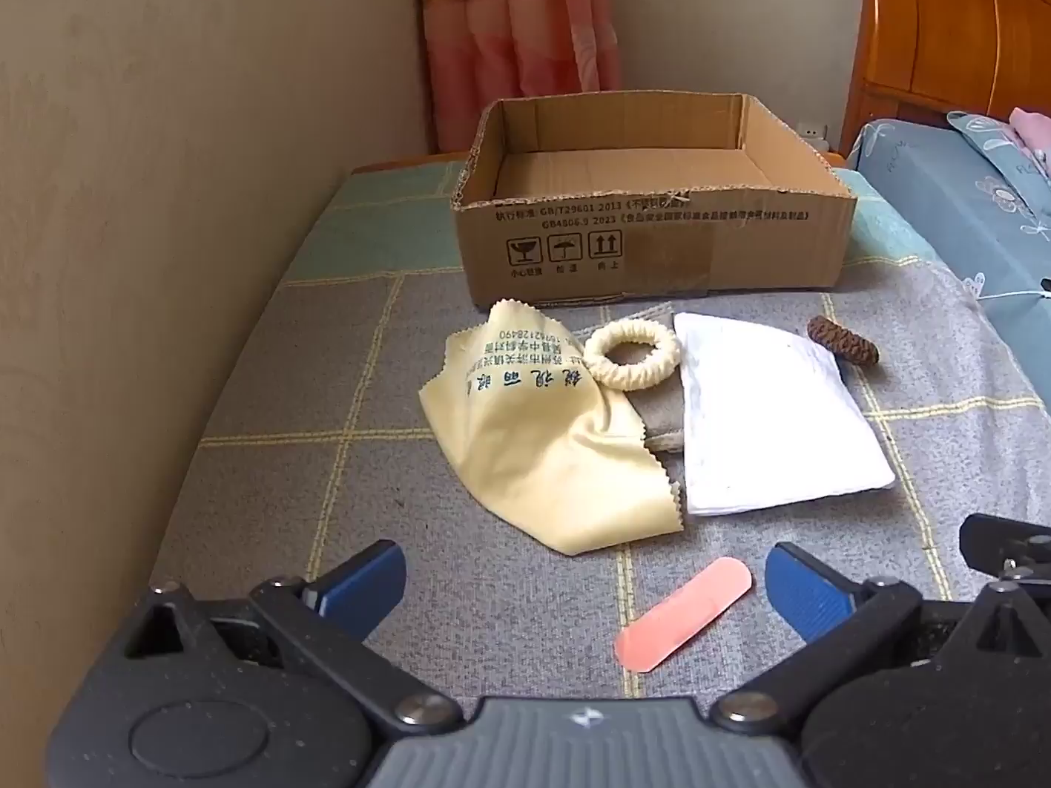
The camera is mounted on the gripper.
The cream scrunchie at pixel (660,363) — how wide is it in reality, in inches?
Best guess: 1.8 in.
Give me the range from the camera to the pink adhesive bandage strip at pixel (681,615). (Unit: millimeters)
Its depth is about 214 mm.
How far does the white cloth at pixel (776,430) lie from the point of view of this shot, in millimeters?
250 mm or so.
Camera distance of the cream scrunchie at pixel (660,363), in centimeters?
Roughly 26.4 cm from the viewpoint.
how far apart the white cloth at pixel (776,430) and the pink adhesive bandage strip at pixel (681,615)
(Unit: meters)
That's roughly 0.097 m.
